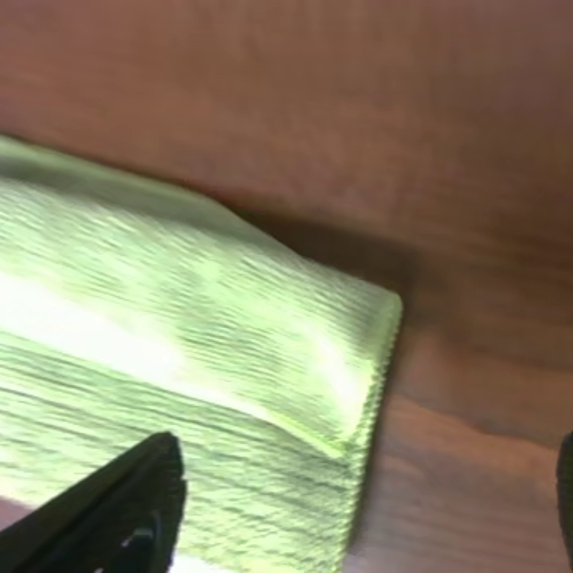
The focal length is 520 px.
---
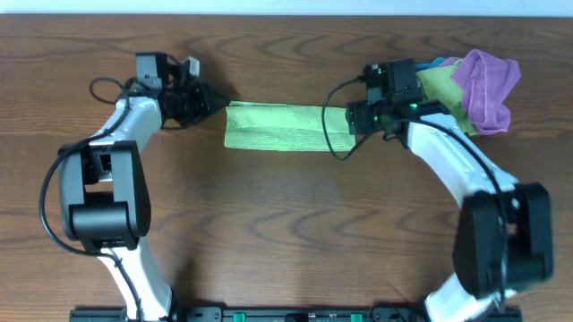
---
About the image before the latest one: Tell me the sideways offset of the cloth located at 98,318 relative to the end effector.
Approximately 84 millimeters left.
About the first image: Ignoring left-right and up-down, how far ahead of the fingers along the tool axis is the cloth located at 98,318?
Close to 70 millimeters.
